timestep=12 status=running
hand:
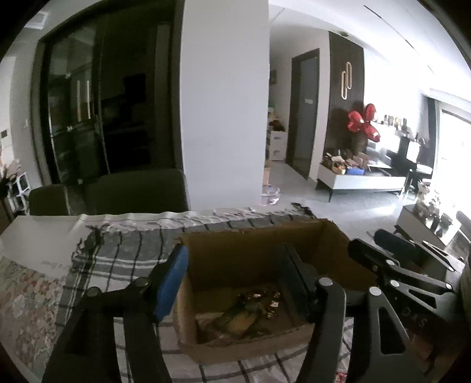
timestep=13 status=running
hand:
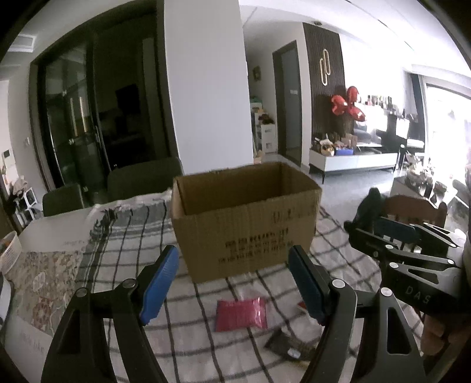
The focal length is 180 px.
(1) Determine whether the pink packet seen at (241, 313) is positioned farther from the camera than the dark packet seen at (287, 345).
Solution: Yes.
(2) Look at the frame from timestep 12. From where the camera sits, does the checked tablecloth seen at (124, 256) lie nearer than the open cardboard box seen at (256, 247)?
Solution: No.
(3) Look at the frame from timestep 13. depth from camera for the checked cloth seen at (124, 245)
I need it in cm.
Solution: 40.1
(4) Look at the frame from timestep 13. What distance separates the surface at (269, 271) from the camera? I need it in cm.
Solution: 31.3
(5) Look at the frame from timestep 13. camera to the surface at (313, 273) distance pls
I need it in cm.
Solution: 8.2
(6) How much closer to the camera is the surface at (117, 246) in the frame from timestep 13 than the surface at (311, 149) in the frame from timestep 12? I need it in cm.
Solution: 215.5
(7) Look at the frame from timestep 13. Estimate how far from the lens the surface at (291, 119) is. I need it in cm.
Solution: 283.3
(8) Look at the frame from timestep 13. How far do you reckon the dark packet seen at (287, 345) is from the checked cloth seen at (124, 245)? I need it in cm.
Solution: 42.9
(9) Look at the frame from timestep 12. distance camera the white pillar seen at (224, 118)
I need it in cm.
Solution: 112.5
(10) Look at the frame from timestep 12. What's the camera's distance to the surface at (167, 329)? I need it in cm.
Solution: 23.1
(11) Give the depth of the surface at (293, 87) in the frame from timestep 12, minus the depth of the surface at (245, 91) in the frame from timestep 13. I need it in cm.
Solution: 147.2
